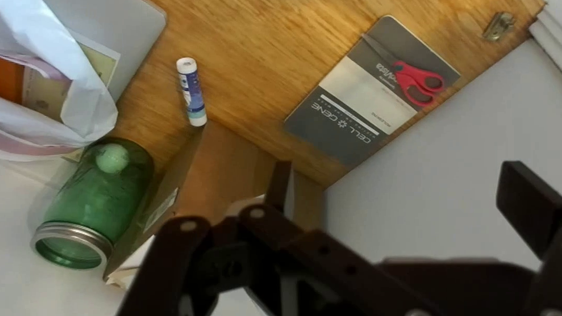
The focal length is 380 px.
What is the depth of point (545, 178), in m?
0.357
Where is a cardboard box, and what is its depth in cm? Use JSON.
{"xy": [223, 166], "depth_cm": 48.8}
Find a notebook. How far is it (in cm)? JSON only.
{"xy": [371, 93], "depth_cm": 49.7}
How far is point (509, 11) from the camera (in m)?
0.433
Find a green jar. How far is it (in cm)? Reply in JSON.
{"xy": [98, 197], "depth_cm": 49.0}
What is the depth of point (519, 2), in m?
0.426
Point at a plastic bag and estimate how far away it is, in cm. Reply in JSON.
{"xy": [87, 93], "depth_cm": 45.0}
